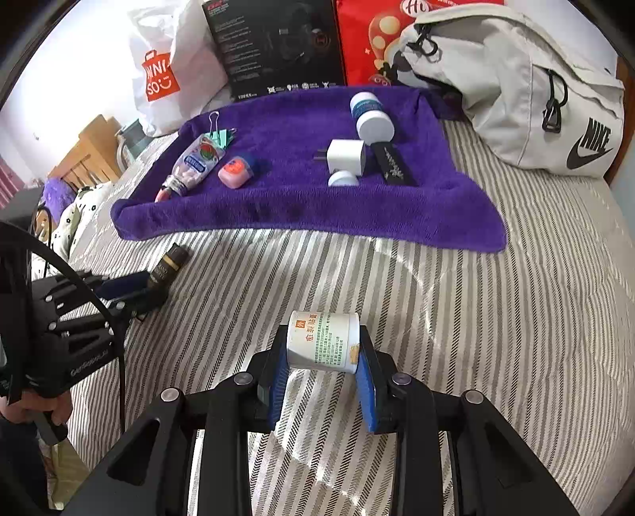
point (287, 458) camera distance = 4.2 inches
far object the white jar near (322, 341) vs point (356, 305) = Point (356, 305)
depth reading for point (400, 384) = 3.0 inches
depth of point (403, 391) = 2.8 inches
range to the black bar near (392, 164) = 7.3 inches
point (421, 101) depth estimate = 8.3 inches
